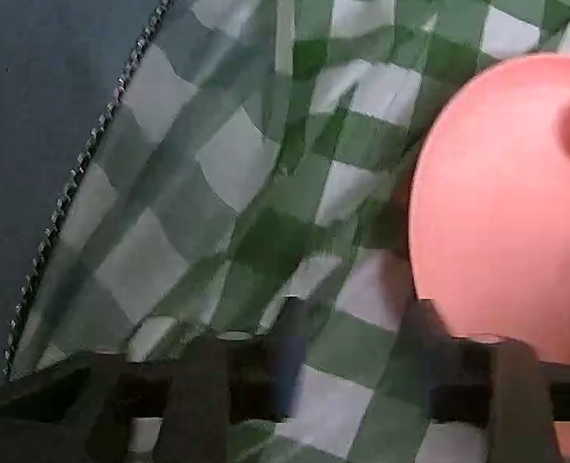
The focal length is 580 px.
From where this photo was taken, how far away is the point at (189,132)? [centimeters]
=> 22 centimeters.
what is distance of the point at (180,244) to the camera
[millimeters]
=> 215 millimeters.
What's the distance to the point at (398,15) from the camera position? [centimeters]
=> 27 centimeters.
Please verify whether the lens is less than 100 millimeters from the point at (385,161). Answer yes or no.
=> No.
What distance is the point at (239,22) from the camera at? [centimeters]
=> 25 centimeters.
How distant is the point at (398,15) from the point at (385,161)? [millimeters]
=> 78 millimeters.
